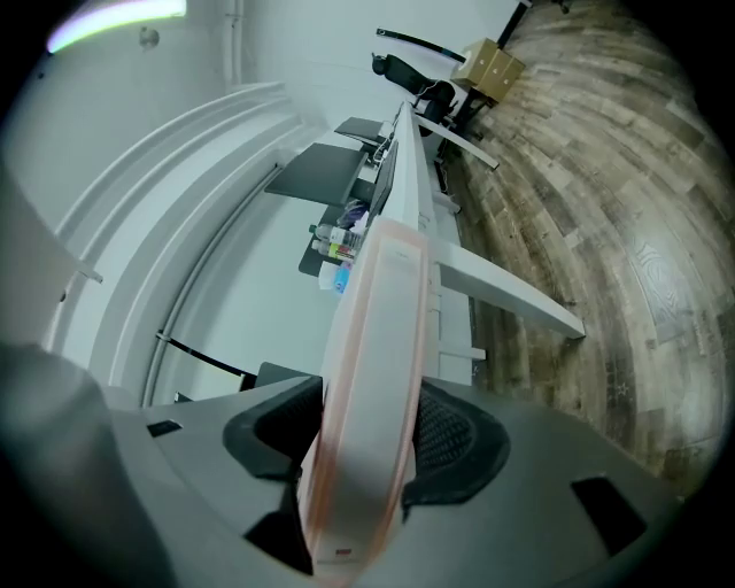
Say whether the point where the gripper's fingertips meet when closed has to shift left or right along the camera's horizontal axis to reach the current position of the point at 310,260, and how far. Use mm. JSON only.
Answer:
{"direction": "left", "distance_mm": 242}

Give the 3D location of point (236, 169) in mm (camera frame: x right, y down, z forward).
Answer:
(-1068, -1011, 1057)

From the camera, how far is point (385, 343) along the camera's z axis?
0.267ft

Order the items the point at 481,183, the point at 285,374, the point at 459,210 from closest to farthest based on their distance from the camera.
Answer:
the point at 285,374 → the point at 481,183 → the point at 459,210

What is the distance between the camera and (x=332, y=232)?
0.62 metres

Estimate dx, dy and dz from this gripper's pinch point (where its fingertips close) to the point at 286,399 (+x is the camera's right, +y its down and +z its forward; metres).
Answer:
(-0.025, -0.010, -0.047)

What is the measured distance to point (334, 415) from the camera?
66mm

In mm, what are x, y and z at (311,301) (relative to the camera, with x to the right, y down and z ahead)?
(-307, 58, 974)

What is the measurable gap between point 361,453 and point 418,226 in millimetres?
212

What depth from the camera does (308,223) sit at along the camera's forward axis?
1210mm

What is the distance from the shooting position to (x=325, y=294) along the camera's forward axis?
3.320 feet

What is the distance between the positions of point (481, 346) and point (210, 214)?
1.85 metres

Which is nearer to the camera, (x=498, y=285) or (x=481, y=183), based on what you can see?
(x=498, y=285)

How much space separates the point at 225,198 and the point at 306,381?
1.50 metres

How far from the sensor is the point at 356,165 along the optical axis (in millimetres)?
722

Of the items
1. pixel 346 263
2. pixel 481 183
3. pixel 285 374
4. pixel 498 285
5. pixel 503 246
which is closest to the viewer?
pixel 498 285

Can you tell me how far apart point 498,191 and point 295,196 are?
120.6 centimetres

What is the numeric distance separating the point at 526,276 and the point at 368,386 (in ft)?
3.14

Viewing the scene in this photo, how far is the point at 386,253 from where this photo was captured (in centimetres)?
9.5

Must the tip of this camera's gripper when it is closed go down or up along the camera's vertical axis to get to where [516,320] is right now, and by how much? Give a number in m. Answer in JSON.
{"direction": "down", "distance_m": 0.084}

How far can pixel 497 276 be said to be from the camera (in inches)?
9.66

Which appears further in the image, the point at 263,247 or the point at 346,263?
the point at 263,247

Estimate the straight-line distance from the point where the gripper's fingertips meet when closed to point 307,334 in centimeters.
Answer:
86.6

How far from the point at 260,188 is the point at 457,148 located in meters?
2.01

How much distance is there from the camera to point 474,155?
113.0cm

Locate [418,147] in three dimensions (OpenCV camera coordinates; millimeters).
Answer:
(145, -389, 377)
